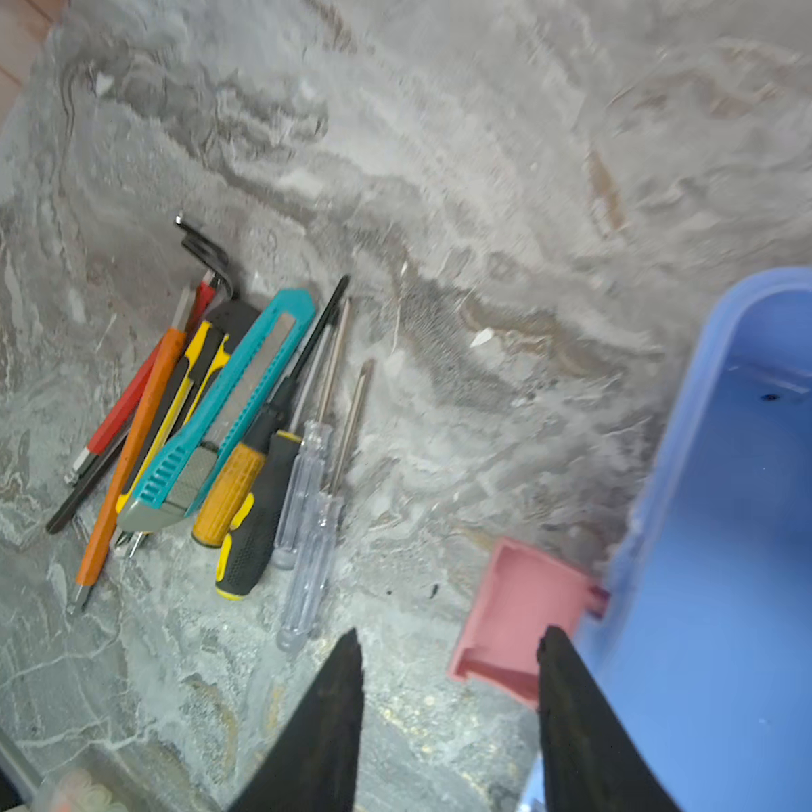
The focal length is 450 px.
Input: Can you tell me the distance from the gripper's fingers to the teal knife at [236, 400]? No need to be exact. Tell me briefly.
Output: 21 centimeters.
